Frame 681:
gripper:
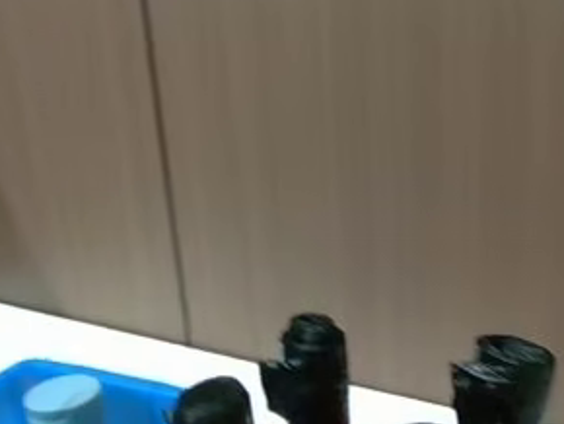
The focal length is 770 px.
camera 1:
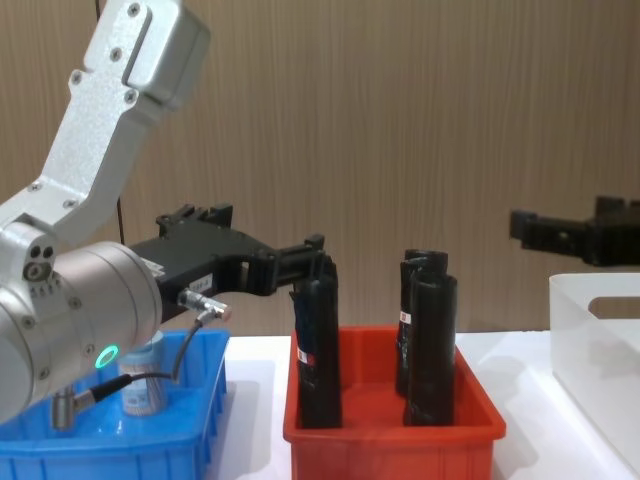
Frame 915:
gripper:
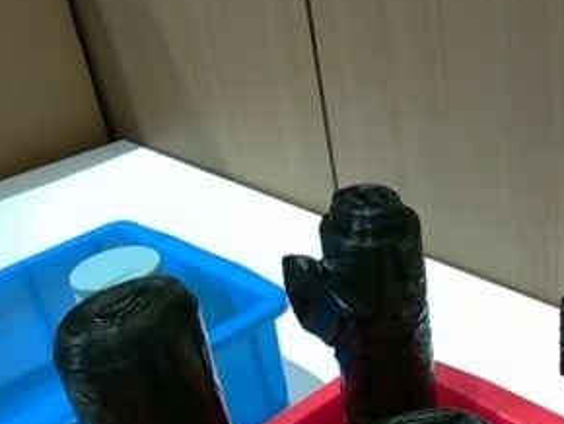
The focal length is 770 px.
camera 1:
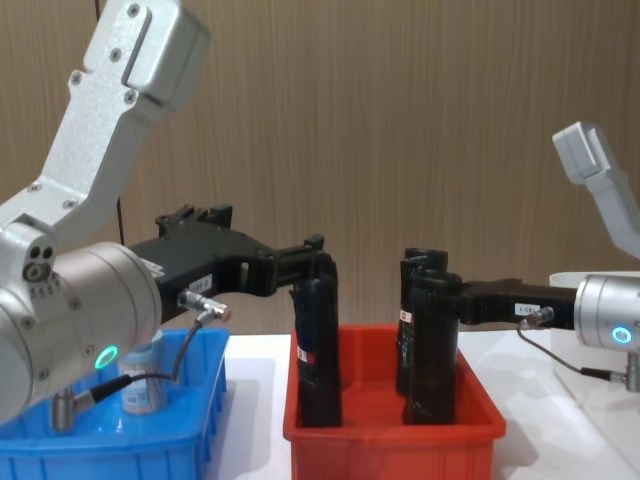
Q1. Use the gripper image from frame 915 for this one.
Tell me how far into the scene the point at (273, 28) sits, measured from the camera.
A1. Its depth is about 24.1 in.

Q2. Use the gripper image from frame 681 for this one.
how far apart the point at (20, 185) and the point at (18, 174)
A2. About 0.5 in apart.

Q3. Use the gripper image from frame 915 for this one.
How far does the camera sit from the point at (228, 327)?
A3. Looks like 15.4 in.

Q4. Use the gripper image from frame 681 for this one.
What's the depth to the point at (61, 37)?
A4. It's 29.8 in away.

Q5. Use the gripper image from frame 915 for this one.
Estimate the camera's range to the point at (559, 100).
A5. Roughly 16.4 in.

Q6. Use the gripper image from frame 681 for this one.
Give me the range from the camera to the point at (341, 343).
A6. Maybe 17.5 in.

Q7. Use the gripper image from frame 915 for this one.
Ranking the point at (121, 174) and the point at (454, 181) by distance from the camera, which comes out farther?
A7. My answer is the point at (121, 174).

